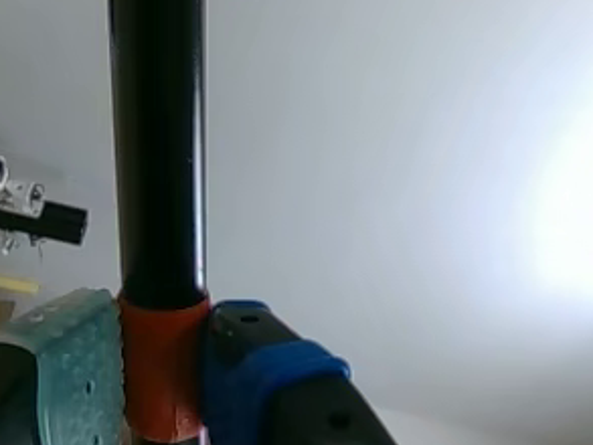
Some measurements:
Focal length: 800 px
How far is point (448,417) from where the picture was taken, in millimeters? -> Around 2656 mm
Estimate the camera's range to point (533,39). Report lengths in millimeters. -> Around 1479 mm
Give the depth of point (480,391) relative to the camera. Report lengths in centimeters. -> Around 248.8 cm
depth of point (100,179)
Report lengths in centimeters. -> Around 188.5 cm
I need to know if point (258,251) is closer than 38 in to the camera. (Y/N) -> N
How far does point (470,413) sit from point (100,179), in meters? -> Around 1.465 m
